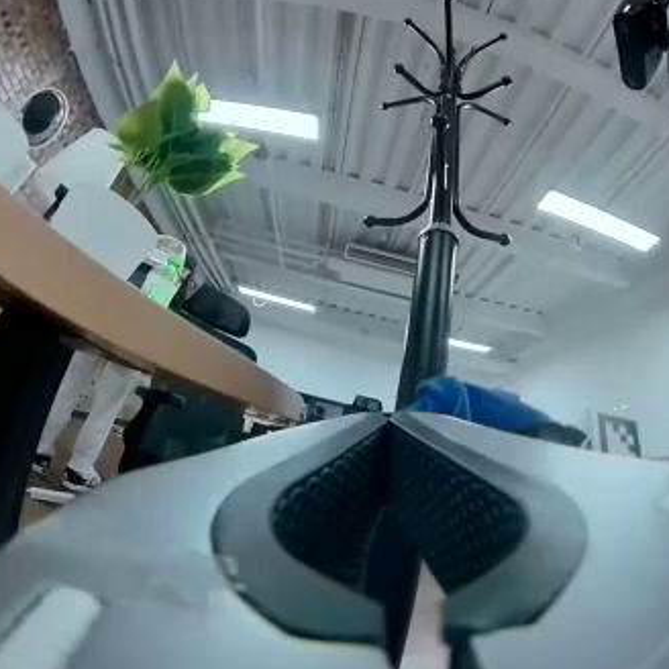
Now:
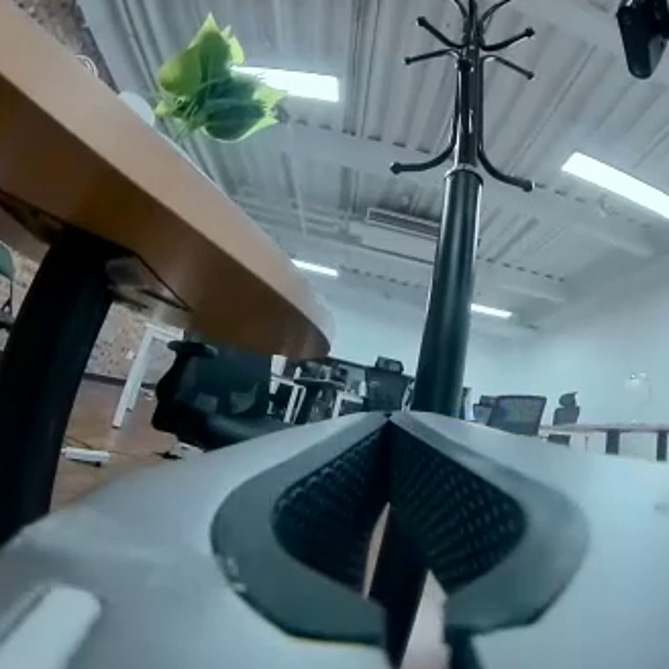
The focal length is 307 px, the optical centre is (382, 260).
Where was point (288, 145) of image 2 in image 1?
[267, 180]
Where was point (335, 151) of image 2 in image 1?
[314, 187]
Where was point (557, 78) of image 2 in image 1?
[532, 119]
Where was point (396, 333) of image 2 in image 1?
[375, 369]
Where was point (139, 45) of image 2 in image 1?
[123, 73]
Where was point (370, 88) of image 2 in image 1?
[350, 126]
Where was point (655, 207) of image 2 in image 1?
[630, 240]
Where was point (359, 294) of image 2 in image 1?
[338, 330]
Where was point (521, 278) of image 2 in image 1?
[499, 312]
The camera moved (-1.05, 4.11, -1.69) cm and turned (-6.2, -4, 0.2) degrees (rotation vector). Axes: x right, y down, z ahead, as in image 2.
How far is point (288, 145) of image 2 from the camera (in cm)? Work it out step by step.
In image 1: (267, 180)
Lens distortion: small
Without the rotation = (267, 180) rotated by (6.2, 4, -0.2) degrees = (287, 146)
Shift in x = 287 − 288 = -1 px, too small to triangulate
Estimated depth ≈ 285.4 cm
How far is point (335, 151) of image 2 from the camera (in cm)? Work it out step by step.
In image 1: (314, 187)
Lens distortion: small
Without the rotation = (314, 187) rotated by (6.2, 4, -0.2) degrees = (334, 152)
Shift in x = 334 − 335 = -1 px, too small to triangulate
Estimated depth ≈ 286.9 cm
